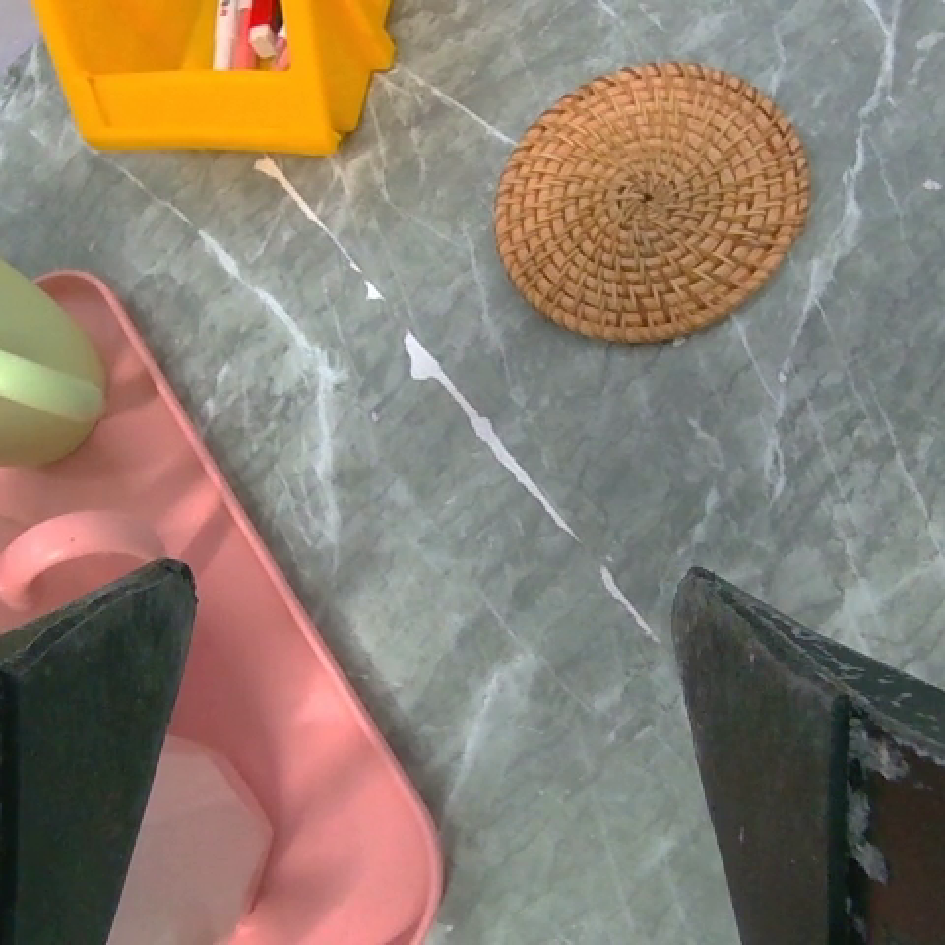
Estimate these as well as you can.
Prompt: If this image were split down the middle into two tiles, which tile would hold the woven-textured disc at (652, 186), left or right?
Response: right

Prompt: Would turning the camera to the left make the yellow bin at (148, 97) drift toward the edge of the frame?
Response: no

